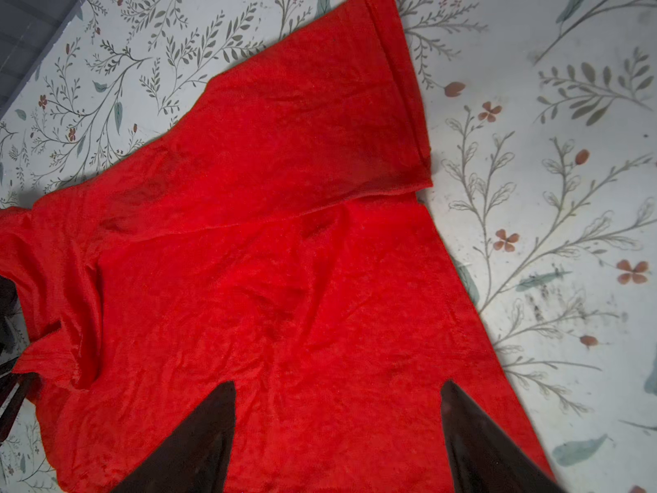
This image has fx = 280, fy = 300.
How far does the camera sit from pixel (152,249) (millimetres)?

302

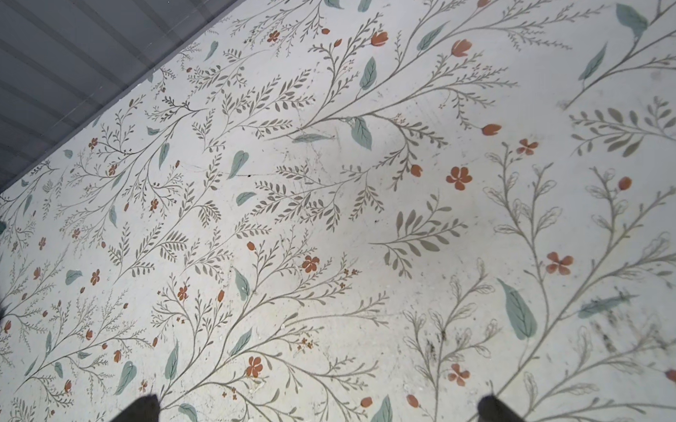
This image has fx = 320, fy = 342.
How far does the camera sit from pixel (599,304) (millimetres)?

188

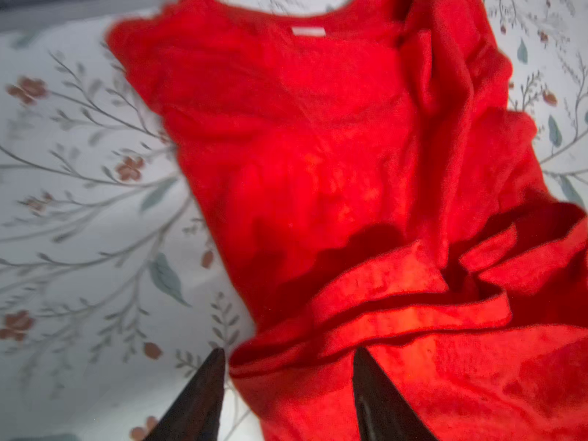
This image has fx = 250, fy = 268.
How far does the camera sit from pixel (22,46) (millimetres)?

150

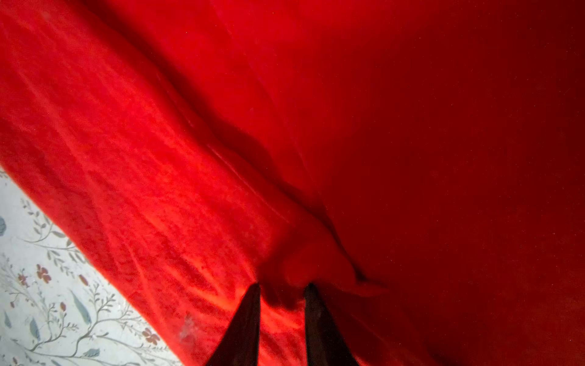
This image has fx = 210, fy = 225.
How far does the camera sit from pixel (248,127) (millimetres)?

80

